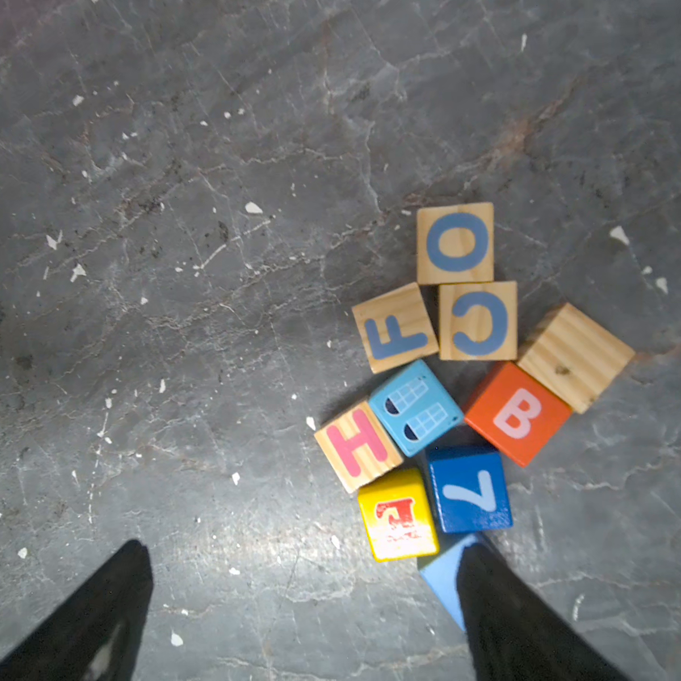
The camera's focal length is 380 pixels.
[INFO] the orange block at pixel x=513, y=410 forward separation from fingertips along the approach axis: 6 cm
[INFO] fingertips to the cube at pixel x=395, y=509 along approach axis: 5 cm
[INFO] the cube at pixel x=395, y=509 lateral side relative to the gripper: right
[INFO] gripper lateral delta to the orange block at pixel x=513, y=410: right by 8 cm
